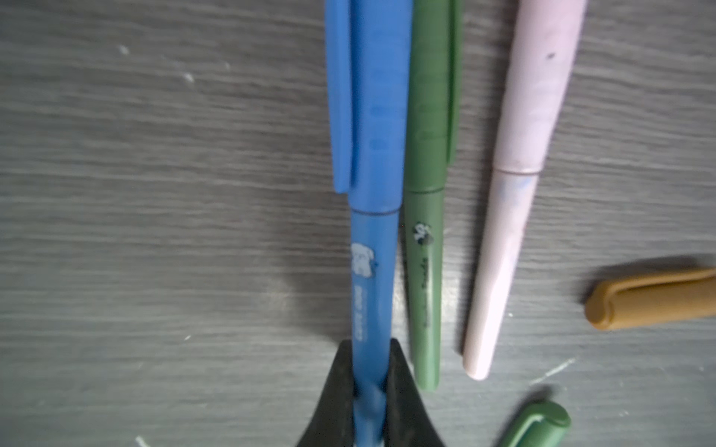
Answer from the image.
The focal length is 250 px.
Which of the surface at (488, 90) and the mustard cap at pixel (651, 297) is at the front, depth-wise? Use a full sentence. In this photo, of the surface at (488, 90) and the mustard cap at pixel (651, 297), the one closer to the camera is the surface at (488, 90).
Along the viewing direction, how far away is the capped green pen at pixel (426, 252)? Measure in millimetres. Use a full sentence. Seen from the camera, the capped green pen at pixel (426, 252) lies at a depth of 80 mm.
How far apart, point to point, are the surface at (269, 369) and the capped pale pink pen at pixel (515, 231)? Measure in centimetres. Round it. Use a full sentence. The distance of the surface at (269, 369) from the capped pale pink pen at pixel (515, 231) is about 10 cm.
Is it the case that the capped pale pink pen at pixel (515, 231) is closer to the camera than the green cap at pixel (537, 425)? Yes.
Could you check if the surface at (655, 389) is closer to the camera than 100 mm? No.
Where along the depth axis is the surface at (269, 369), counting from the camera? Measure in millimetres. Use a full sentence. In this image, the depth of the surface at (269, 369) is roughly 101 mm.
